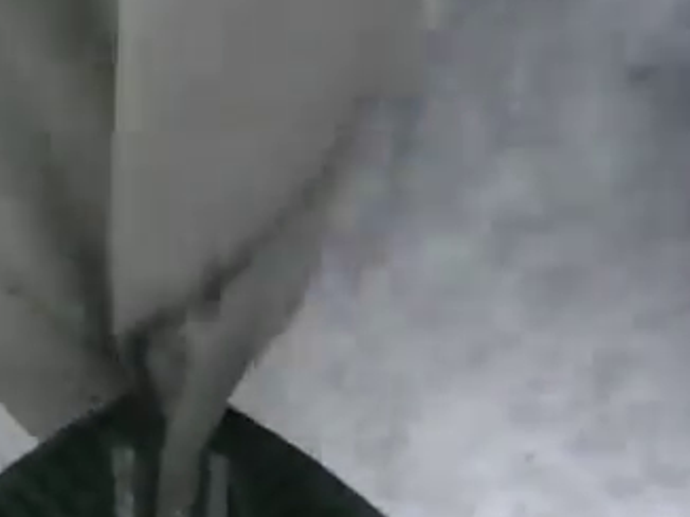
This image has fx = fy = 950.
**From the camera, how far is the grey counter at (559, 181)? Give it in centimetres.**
The grey counter at (559, 181) sits 13.2 centimetres from the camera.

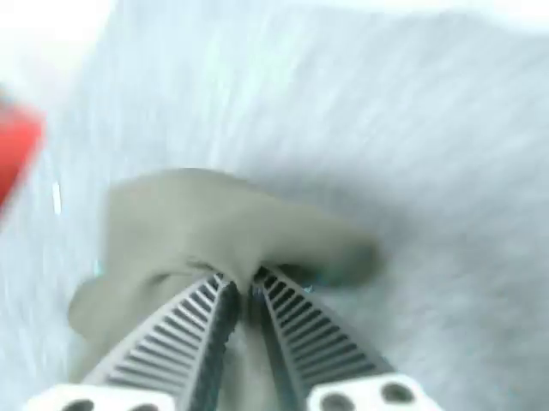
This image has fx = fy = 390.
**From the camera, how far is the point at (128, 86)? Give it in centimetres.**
The point at (128, 86) sits 29.8 centimetres from the camera.

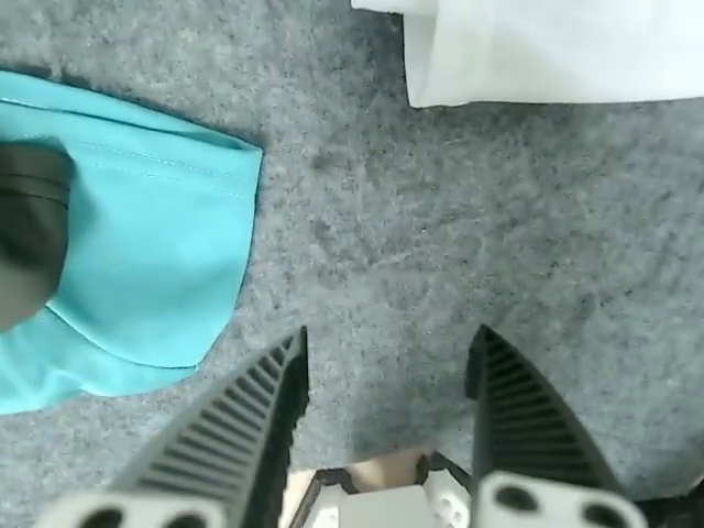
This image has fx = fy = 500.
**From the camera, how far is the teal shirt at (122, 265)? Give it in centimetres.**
The teal shirt at (122, 265) sits 19.4 centimetres from the camera.

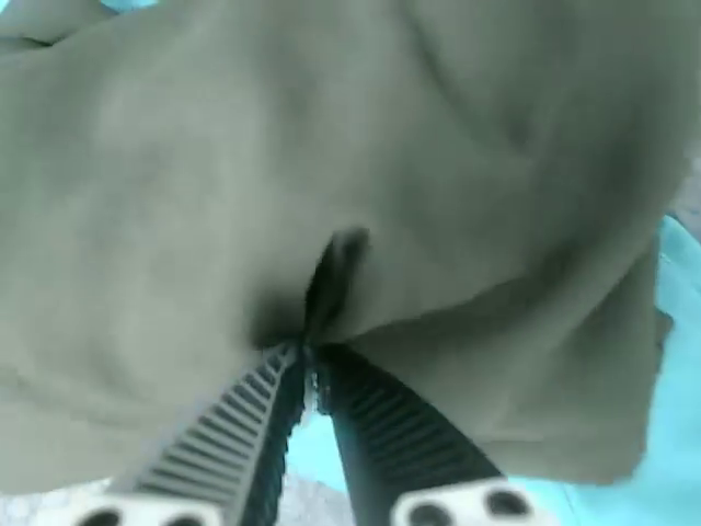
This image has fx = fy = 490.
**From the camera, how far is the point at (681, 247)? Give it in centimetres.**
The point at (681, 247) sits 16.2 centimetres from the camera.

